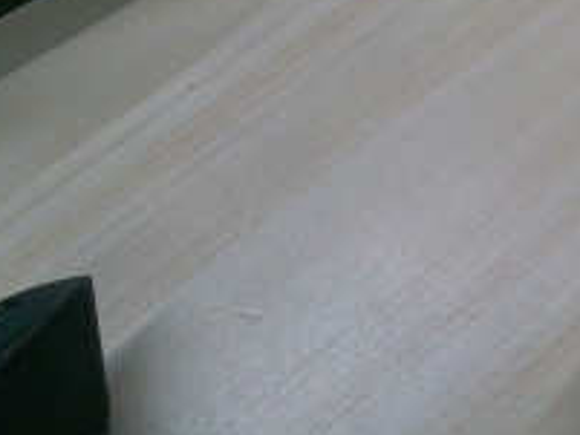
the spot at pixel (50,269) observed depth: 15.4 centimetres
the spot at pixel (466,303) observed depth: 13.9 centimetres
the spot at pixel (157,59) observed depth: 18.6 centimetres
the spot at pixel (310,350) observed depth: 13.7 centimetres
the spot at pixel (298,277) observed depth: 14.6 centimetres
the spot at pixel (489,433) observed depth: 12.4 centimetres
